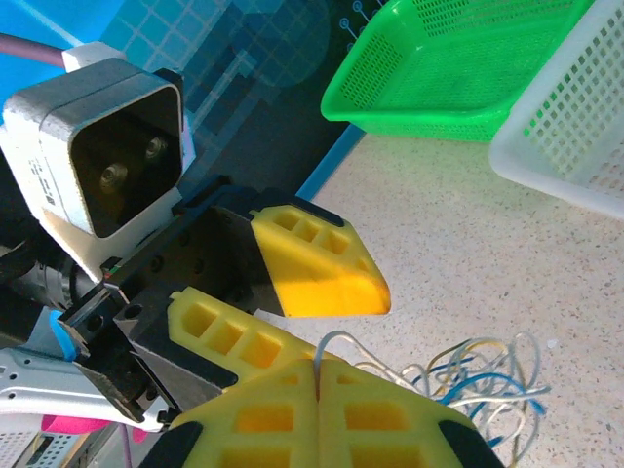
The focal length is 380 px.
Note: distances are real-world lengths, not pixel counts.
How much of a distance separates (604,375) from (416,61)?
567 millimetres

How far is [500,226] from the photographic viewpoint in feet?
1.410

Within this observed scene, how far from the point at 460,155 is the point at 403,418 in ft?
1.666

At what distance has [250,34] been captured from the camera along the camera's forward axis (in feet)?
2.023

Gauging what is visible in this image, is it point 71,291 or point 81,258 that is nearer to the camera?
point 81,258

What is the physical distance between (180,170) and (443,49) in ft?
2.087

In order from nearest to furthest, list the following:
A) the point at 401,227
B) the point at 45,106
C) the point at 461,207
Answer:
the point at 45,106, the point at 461,207, the point at 401,227

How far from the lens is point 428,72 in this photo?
2.107 ft

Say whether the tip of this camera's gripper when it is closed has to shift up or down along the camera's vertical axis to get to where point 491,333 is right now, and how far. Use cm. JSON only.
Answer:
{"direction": "down", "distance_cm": 6.2}

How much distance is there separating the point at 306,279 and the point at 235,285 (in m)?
0.043

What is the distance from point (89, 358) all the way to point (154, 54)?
56.6 centimetres

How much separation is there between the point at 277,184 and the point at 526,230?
1.550 ft

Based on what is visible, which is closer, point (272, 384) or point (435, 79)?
point (272, 384)

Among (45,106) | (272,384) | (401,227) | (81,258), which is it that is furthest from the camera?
(401,227)

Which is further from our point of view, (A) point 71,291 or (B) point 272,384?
(A) point 71,291

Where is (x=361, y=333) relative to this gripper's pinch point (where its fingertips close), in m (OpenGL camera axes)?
(0.060, -0.089, -0.400)

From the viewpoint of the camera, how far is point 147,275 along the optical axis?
140 millimetres

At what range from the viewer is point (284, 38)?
2.106 feet

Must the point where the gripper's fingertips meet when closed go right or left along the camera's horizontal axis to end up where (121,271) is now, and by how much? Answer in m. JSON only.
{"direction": "left", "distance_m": 0.071}

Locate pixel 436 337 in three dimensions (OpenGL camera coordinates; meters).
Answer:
(0.136, -0.110, -0.420)

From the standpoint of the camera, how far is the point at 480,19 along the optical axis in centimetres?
58.1

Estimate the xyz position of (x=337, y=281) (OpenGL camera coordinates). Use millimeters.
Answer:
(10, -17, -151)

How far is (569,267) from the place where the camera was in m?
0.361

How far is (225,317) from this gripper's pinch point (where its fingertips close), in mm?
44

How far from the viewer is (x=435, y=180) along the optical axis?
52.7cm

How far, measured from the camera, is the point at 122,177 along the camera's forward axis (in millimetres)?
121

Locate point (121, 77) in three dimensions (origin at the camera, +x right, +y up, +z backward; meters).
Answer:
(-0.057, 0.048, -0.113)
